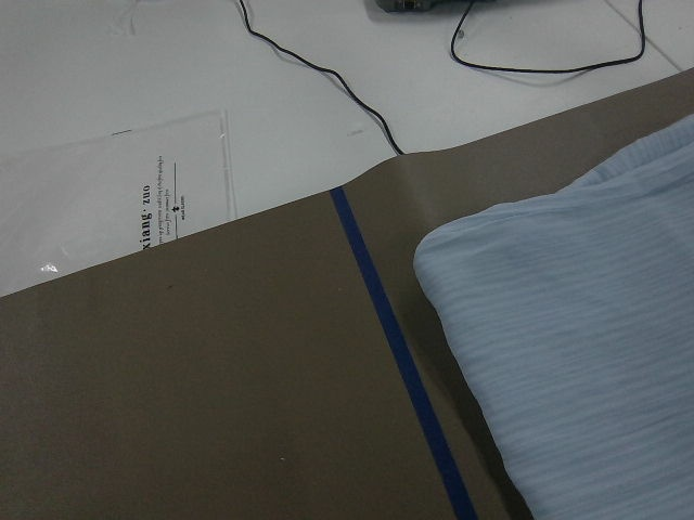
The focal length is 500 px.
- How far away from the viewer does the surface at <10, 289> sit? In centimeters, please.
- 49.5 centimeters.
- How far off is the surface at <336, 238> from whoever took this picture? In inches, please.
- 14.1 inches.
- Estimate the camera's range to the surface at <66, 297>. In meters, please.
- 0.361 meters.
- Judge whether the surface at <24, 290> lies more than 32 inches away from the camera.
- No.
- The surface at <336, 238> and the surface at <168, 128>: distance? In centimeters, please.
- 34.0 centimeters.
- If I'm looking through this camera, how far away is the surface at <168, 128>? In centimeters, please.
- 59.3 centimeters.
